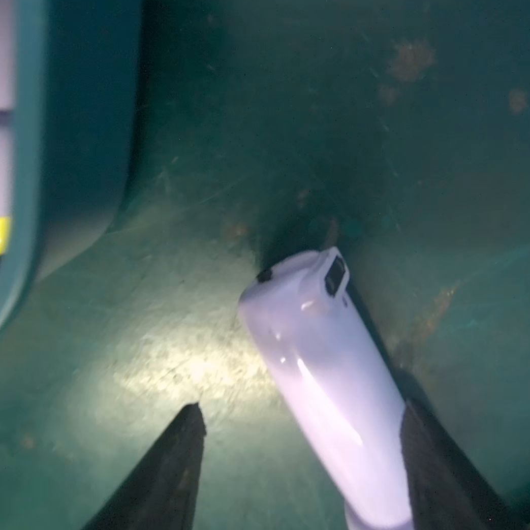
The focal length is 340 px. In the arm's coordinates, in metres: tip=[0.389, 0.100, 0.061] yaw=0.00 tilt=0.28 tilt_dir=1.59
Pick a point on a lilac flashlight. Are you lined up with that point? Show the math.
Lilac flashlight: at (326, 367)
Going straight down, the gripper lands at: (305, 396)
Gap right in the picture ~ 0.007 m
Gap up in the picture ~ 0.010 m
Picture right, in the arm's axes = (cos(yaw), sin(yaw)) = (cos(0.00), sin(0.00)) = (1.000, 0.000)
Picture up, in the arm's axes = (-sin(yaw), cos(yaw)) = (0.000, 1.000)
Move = gap right * picture right + gap up * picture up = 0.007 * (1.000, 0.000) + 0.010 * (0.000, 1.000) = (0.007, 0.010) m
Target = tip + move = (0.389, 0.100) + (0.007, 0.010) = (0.396, 0.110) m
Distance to move = sqrt(0.007**2 + 0.010**2) = 0.012 m
Lined up (within 0.02 m)? 0.012 < 0.02, so yes
